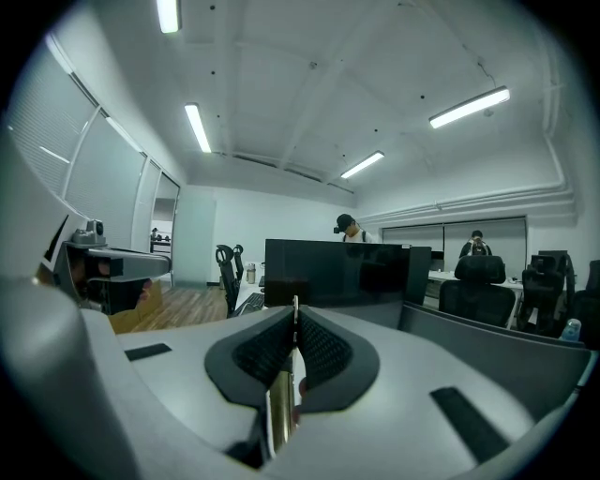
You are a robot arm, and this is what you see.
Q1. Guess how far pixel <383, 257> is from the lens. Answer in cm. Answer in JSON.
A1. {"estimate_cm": 40.5}

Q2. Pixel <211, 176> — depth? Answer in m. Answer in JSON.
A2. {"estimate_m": 3.152}

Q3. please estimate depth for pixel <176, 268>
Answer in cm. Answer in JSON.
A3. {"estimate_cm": 271.7}

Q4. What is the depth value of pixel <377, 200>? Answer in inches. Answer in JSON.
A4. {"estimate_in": 142.6}

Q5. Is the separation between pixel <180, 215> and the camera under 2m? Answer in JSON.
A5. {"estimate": false}

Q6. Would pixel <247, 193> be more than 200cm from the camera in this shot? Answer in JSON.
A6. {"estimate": true}

